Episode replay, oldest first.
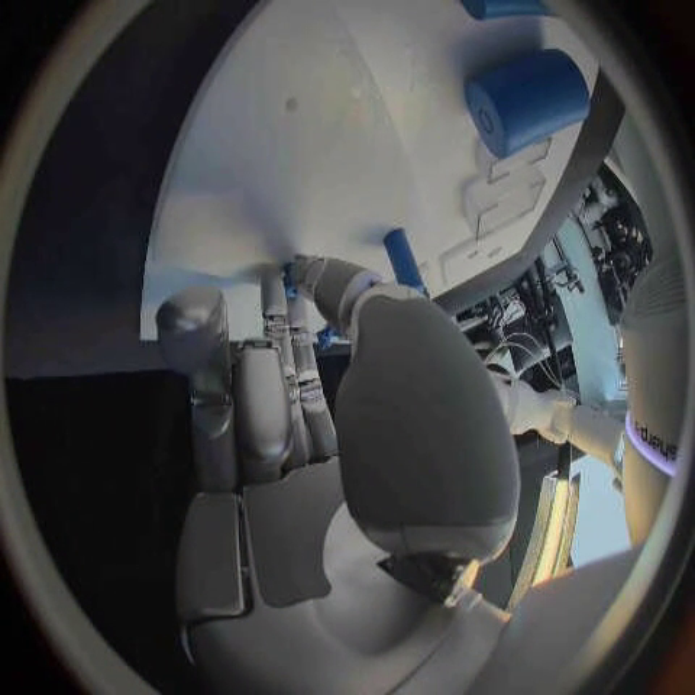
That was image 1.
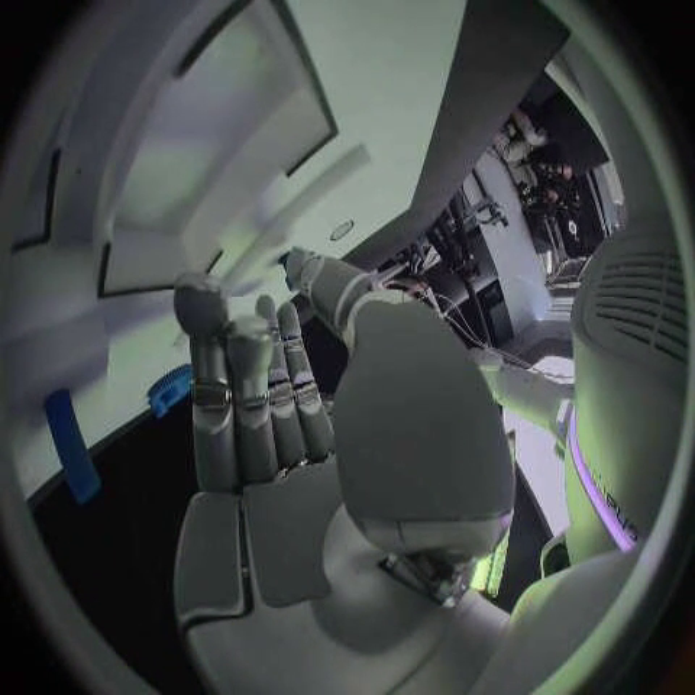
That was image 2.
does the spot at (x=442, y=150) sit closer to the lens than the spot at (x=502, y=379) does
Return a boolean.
true

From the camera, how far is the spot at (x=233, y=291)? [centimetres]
12.2

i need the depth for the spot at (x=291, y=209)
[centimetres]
8.9

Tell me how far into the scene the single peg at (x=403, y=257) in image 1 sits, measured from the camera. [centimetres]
11.6

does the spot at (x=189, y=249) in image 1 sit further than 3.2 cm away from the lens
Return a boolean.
true

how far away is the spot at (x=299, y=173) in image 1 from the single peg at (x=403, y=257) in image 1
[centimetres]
7.5

